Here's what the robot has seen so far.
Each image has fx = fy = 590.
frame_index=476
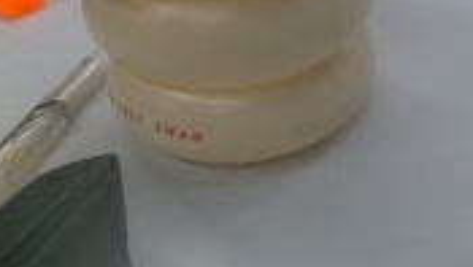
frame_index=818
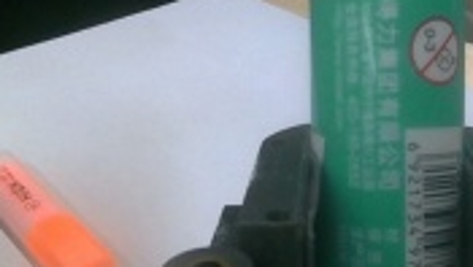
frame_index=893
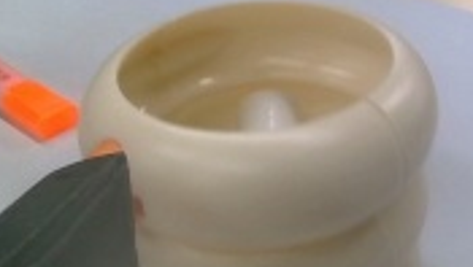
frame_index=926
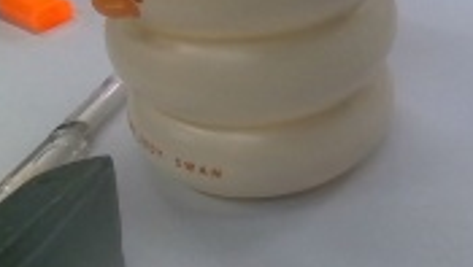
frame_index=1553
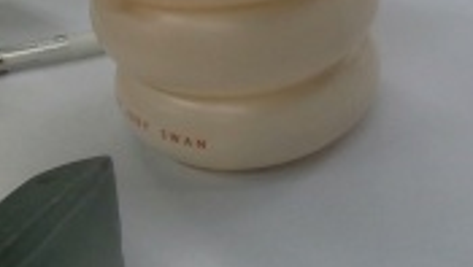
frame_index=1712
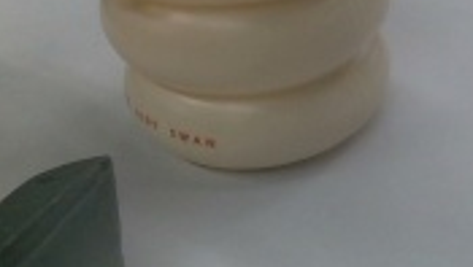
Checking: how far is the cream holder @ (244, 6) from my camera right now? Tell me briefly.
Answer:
The depth of the cream holder @ (244, 6) is 17.5 centimeters.
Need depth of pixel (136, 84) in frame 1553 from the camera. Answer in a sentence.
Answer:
Pixel (136, 84) in frame 1553 lies at roughly 20.9 centimeters from the camera.
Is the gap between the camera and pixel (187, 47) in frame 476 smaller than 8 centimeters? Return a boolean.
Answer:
False
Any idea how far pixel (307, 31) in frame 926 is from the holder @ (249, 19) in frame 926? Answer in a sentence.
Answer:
Going straight from pixel (307, 31) in frame 926 to the holder @ (249, 19) in frame 926 covers 1.9 centimeters.
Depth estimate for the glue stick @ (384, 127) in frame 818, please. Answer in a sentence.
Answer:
The glue stick @ (384, 127) in frame 818 has a depth from the camera of 8.6 centimeters.
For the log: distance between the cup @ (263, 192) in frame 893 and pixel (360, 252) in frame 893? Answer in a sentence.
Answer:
A straight line from the cup @ (263, 192) in frame 893 to pixel (360, 252) in frame 893 would be 3.9 centimeters long.
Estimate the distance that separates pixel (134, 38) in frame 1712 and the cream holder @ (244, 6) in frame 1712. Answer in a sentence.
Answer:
The estimated distance from the cream holder @ (244, 6) in frame 1712 to pixel (134, 38) in frame 1712 is 3.9 centimeters.
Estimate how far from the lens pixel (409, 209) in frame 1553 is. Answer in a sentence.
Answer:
Seen from the camera, pixel (409, 209) in frame 1553 lies at a depth of 18.9 centimeters.
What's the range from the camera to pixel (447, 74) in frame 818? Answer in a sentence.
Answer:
From the lens, pixel (447, 74) in frame 818 is about 8.6 centimeters away.
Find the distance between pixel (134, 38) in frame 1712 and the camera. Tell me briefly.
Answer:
Pixel (134, 38) in frame 1712 is at a depth of 19.2 centimeters.
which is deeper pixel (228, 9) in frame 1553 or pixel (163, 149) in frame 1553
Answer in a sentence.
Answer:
Between pixel (228, 9) in frame 1553 and pixel (163, 149) in frame 1553, the one lying at greater depth is pixel (163, 149) in frame 1553.
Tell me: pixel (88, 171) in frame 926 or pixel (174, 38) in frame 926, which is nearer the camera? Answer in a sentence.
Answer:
Depth-wise, of pixel (88, 171) in frame 926 and pixel (174, 38) in frame 926, the nearer is pixel (88, 171) in frame 926.
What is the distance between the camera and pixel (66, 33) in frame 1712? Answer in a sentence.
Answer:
Judging by eye, pixel (66, 33) in frame 1712 is 32.3 centimeters from the camera.
